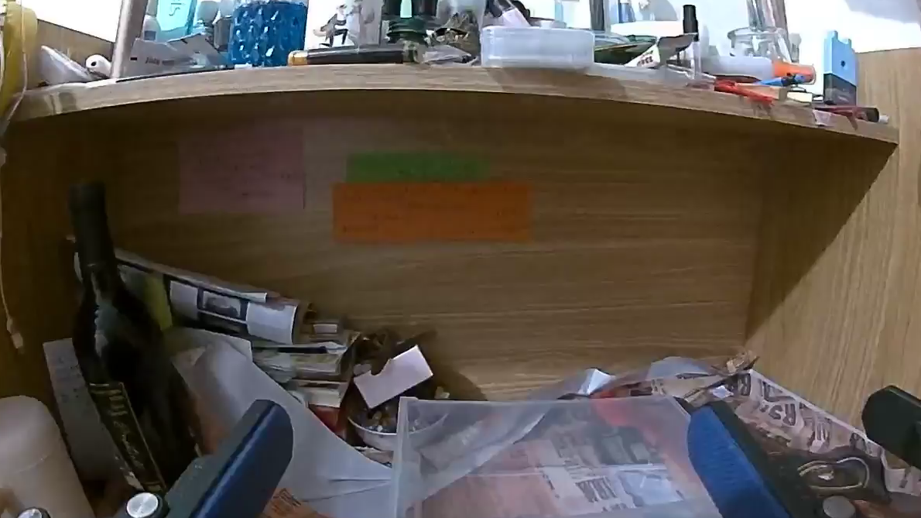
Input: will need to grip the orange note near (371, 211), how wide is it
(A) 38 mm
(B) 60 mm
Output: B
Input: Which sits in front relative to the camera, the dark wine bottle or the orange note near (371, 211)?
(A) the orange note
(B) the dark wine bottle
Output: B
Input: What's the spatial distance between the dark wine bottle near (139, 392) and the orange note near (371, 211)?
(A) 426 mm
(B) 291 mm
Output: B
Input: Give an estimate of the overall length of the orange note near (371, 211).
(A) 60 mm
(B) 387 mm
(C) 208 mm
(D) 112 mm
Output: C
